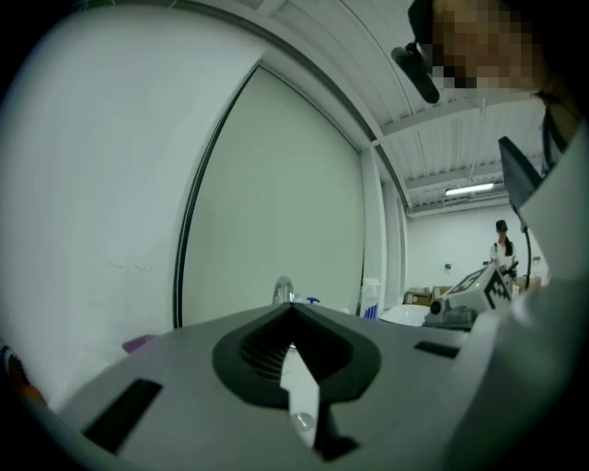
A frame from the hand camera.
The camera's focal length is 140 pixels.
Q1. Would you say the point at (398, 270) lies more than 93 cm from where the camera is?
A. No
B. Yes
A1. B

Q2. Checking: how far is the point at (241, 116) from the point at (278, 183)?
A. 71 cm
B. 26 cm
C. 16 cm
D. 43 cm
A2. D

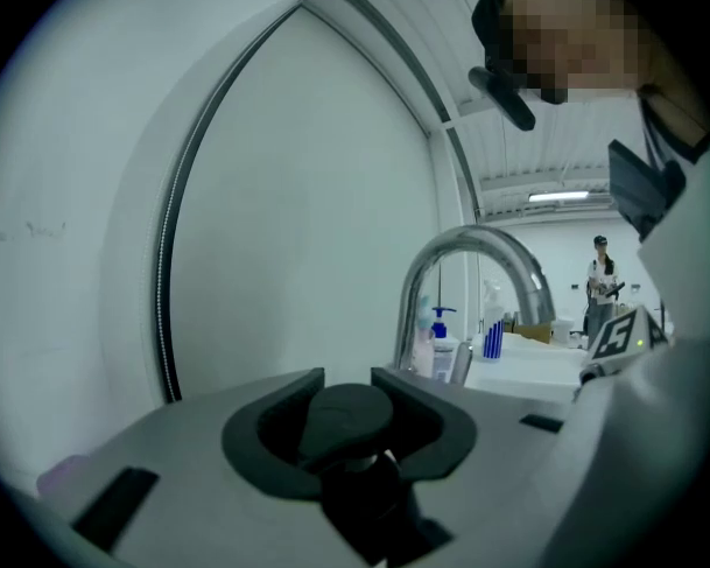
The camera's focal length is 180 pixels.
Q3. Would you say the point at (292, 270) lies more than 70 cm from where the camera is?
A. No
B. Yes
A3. A

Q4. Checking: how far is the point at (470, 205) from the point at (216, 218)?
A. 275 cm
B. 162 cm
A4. A

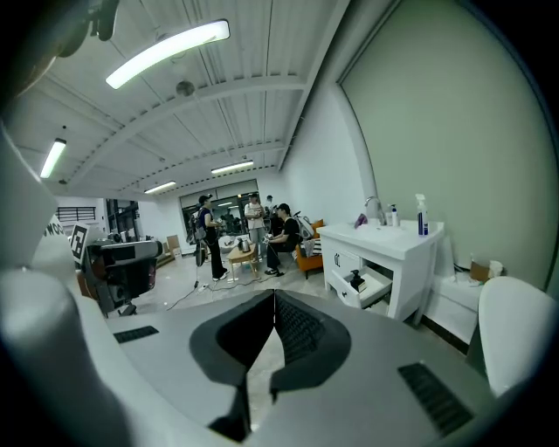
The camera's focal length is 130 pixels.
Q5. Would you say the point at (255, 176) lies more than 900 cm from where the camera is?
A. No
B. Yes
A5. A

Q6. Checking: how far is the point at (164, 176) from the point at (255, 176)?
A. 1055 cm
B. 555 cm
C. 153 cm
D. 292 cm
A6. D

